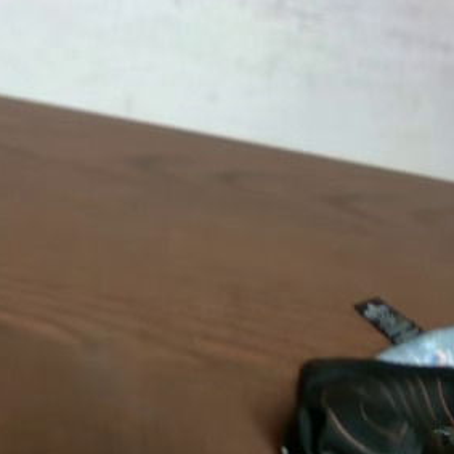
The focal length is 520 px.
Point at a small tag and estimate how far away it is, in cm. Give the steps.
Pixel: (393, 326)
Edges: (364, 301), (409, 337)
Apparent size = sqrt((409 - 364)^2 + (337 - 301)^2) = 58 px
Actual size ≈ 4.1 cm
Depth = focal length * actual size / apparent size = 520 * 4.1 / 58 = 36.8 cm
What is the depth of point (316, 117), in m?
0.576
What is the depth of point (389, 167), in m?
0.607
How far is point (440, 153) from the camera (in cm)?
59.3
